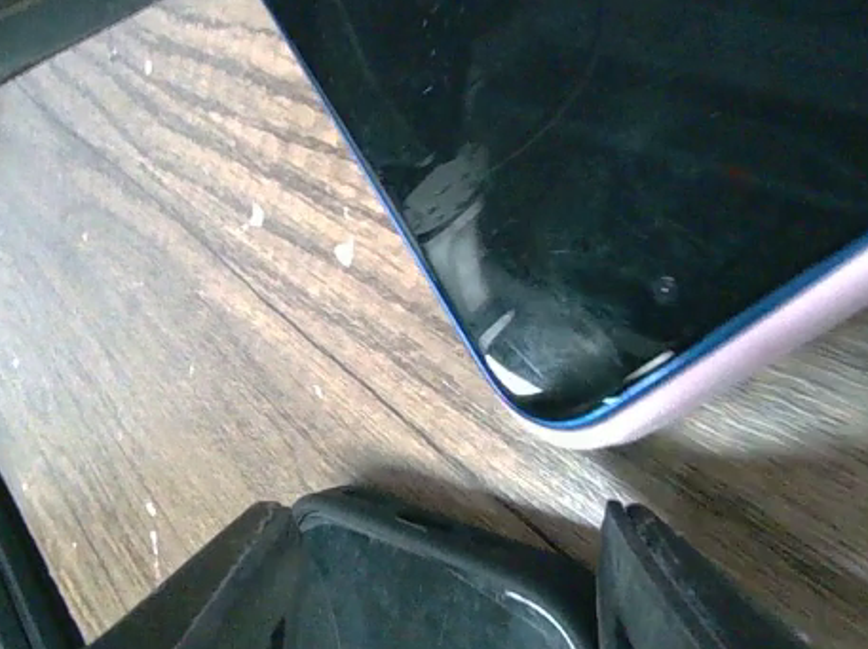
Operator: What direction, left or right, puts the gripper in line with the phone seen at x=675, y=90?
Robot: Right
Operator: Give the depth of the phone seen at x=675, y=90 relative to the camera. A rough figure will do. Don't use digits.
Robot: Eight centimetres
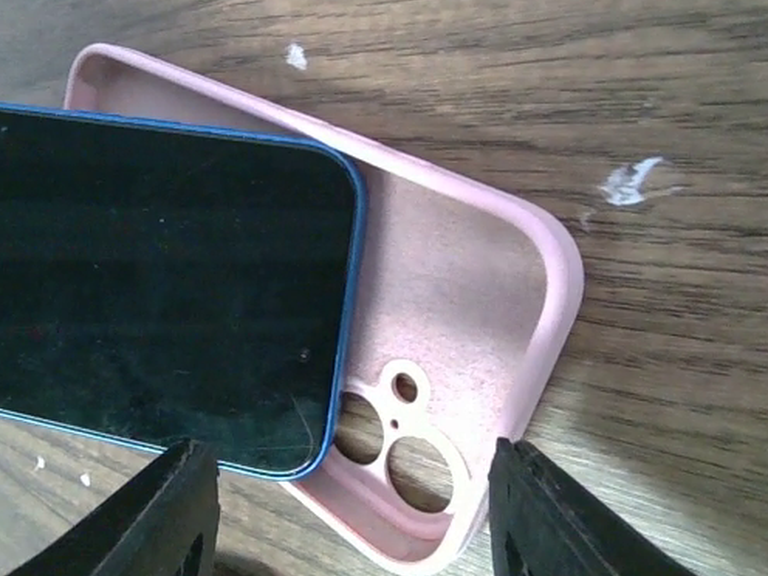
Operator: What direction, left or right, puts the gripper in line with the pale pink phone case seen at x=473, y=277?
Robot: Right
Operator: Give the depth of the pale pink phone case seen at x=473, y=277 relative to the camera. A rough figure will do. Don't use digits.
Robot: Eleven centimetres
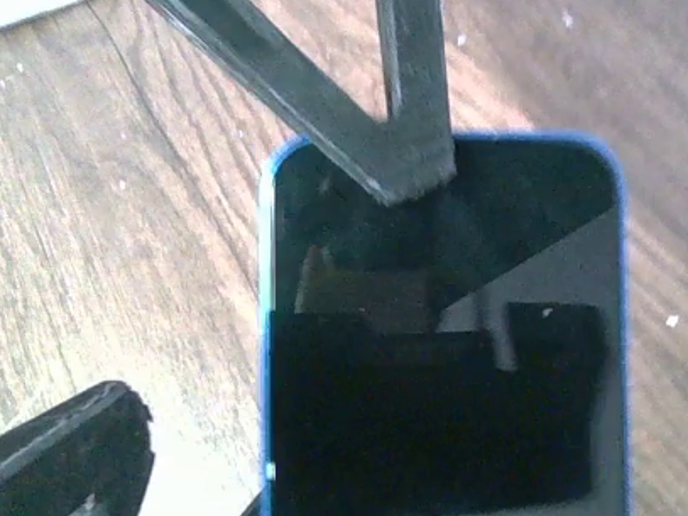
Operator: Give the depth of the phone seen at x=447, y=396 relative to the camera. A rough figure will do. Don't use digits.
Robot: Thirteen centimetres
